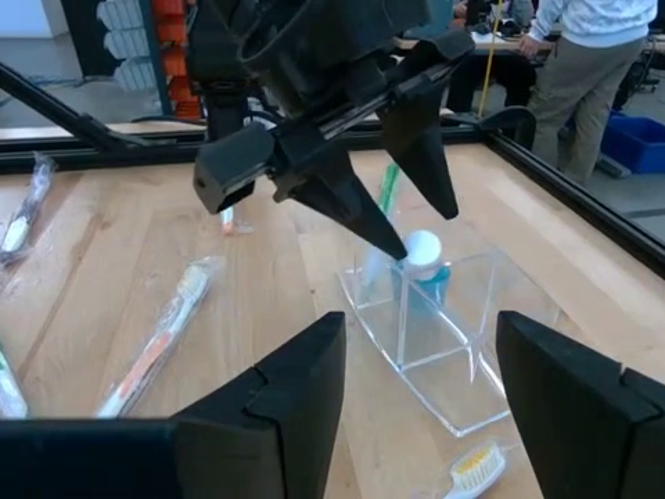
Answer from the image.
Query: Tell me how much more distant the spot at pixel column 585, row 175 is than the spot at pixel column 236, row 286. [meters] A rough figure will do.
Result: 1.71 m.
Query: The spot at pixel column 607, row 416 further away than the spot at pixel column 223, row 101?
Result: No
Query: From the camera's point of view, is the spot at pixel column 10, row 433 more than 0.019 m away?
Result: Yes
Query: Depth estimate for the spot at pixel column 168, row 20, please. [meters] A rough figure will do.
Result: Depth: 2.33 m.
